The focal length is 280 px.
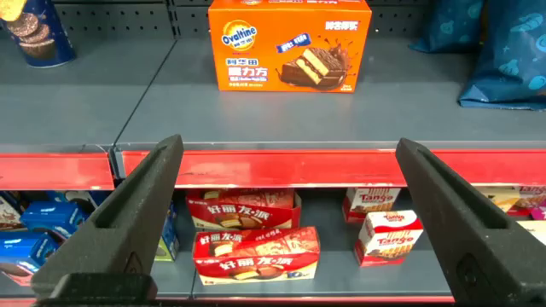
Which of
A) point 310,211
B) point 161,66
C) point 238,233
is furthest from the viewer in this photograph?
point 310,211

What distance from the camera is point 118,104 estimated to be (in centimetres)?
34.8

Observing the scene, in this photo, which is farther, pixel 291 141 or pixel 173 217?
pixel 173 217

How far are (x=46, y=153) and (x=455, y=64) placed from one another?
0.57 metres

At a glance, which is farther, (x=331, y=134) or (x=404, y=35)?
(x=404, y=35)

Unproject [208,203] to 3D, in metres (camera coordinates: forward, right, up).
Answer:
(0.623, -0.147, -0.113)

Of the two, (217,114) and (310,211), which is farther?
(310,211)

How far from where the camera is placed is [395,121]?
13.26 inches

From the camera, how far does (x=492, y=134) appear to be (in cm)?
31.7

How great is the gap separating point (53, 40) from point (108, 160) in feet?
0.81

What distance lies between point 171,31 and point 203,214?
1.267 feet

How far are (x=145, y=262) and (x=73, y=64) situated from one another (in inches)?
18.34

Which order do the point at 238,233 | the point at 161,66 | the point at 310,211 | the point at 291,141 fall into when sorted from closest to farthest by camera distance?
the point at 291,141 → the point at 161,66 → the point at 238,233 → the point at 310,211

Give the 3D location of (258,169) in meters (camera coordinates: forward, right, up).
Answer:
(0.302, -0.018, -0.018)

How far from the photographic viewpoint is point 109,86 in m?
0.38

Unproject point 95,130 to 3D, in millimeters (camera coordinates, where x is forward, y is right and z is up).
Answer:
(310, -199, 23)

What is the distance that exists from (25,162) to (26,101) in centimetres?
11.4

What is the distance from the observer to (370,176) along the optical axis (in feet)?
1.02

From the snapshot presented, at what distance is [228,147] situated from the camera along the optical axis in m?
0.30

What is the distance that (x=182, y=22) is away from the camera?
19.17 inches

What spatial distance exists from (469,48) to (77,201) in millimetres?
806

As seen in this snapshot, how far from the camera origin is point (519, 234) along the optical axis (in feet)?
0.25

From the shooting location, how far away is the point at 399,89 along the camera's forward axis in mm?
391
